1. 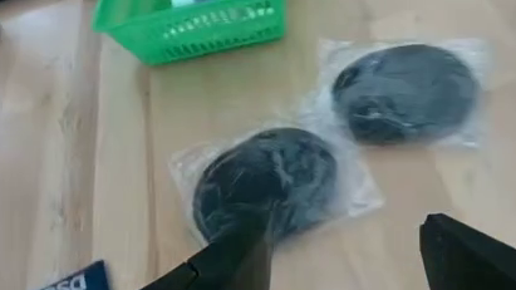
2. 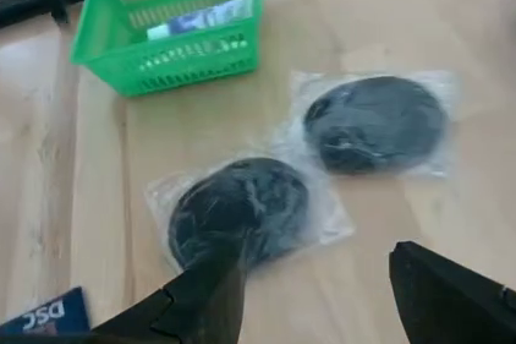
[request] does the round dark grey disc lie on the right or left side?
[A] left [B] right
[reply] B
